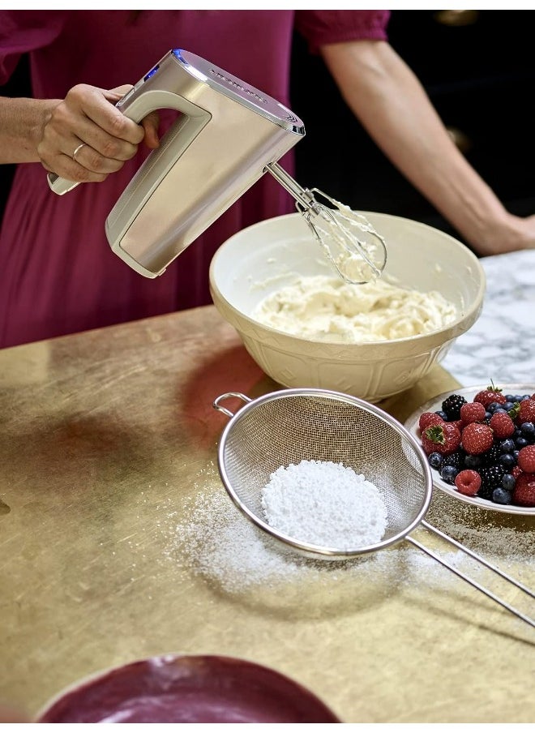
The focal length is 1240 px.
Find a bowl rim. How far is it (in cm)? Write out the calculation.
Location: (420, 338)
Opposite edges: (211, 285), (481, 304)
Size in the image = √((481 - 211)² + (304 - 285)²) = 271 px
Physical size ≈ 26.5 cm
Depth = focal length × physical size / size in the image = 1240 × 26.5 / 271 = 121.3 cm
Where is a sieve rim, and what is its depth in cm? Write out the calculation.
Location: (331, 396)
Opposite edges: (213, 405), (421, 520)
Size in the image = √((421 - 213)² + (520 - 405)²) = 238 px
Physical size ≈ 21.1 cm
Depth = focal length × physical size / size in the image = 1240 × 21.1 / 238 = 109.9 cm
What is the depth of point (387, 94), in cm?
160.6
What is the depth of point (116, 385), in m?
1.307
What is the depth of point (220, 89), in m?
1.057
